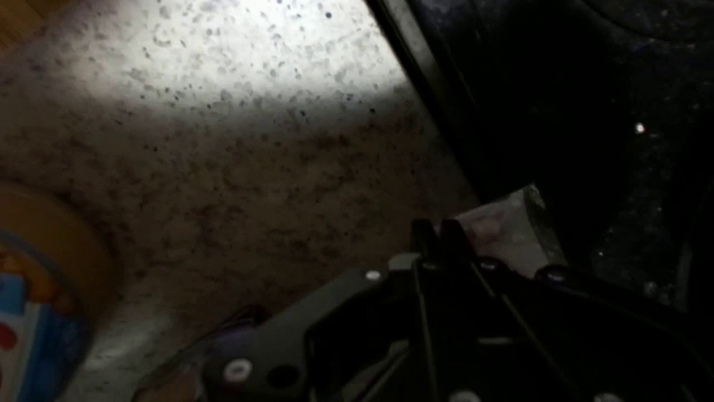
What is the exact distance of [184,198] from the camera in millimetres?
198

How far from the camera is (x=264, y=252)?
21.6 centimetres

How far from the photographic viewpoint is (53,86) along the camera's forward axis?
0.558 ft

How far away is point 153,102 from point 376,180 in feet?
0.357

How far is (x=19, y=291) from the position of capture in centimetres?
13.5

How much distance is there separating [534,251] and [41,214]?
0.663ft

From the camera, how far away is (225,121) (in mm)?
187

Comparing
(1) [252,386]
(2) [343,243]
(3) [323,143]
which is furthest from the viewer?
(2) [343,243]

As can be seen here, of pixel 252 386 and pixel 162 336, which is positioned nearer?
pixel 252 386

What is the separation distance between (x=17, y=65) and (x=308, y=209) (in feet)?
0.439

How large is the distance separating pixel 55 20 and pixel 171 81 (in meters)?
0.046

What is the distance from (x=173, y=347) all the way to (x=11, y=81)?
150mm

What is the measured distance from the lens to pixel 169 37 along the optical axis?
0.557 ft

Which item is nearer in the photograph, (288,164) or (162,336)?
(288,164)

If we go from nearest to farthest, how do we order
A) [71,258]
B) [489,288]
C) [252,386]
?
1. [252,386]
2. [489,288]
3. [71,258]

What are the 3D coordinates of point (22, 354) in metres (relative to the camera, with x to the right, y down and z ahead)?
(-0.103, 0.047, 0.125)

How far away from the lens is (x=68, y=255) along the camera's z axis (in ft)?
0.529

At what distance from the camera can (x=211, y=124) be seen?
0.186 m

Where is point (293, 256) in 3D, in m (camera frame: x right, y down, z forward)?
(-0.036, 0.029, 0.219)

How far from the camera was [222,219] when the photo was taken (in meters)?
0.205

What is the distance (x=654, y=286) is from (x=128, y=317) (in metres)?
0.279

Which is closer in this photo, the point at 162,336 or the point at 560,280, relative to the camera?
the point at 560,280

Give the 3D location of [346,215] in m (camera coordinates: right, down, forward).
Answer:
(-0.007, 0.007, 0.216)
